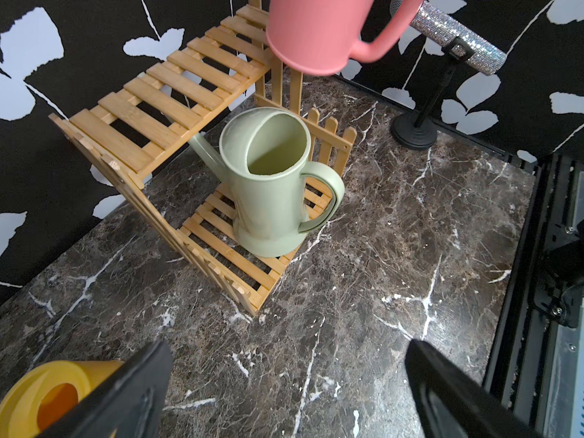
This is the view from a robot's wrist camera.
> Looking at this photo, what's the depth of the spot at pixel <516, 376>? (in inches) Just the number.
15.9
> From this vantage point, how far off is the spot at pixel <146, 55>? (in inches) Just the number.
16.2
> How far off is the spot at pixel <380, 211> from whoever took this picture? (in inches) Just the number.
20.6
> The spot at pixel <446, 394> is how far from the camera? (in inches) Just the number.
3.0
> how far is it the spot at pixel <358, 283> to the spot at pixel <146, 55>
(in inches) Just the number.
20.9
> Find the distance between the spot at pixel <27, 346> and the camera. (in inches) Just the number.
15.2
